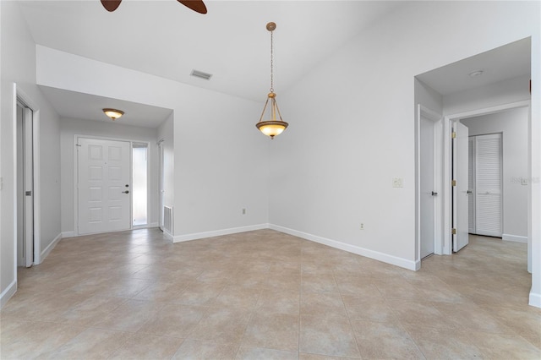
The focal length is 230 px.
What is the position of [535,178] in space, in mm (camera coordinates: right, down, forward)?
(2455, -12, 2121)

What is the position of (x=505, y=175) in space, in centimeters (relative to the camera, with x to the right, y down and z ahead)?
(457, -9, 446)

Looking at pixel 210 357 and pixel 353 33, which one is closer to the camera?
pixel 210 357

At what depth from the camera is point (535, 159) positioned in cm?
211

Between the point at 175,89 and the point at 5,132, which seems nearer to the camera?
the point at 5,132

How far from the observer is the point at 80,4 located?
8.82 ft

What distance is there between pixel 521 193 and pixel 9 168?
25.0 ft

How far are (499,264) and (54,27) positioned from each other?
21.9 ft

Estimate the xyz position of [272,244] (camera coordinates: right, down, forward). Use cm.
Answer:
(4, 118, 420)

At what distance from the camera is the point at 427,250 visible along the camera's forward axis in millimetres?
3520

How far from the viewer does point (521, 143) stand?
4.27 meters

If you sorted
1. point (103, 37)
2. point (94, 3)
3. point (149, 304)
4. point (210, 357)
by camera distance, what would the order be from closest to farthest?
point (210, 357)
point (149, 304)
point (94, 3)
point (103, 37)

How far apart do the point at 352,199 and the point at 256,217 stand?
8.07 feet

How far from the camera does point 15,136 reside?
2436 mm

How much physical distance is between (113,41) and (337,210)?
4.26m

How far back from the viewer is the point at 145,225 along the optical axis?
5.91 metres

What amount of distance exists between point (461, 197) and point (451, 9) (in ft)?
9.15

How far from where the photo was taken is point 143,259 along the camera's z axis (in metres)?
3.40

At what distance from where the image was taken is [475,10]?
2436mm

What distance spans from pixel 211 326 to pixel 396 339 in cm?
140

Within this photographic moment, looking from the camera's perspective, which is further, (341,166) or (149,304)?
(341,166)

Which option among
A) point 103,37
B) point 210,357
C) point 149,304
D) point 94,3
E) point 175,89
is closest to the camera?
point 210,357

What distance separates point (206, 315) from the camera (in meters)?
1.98
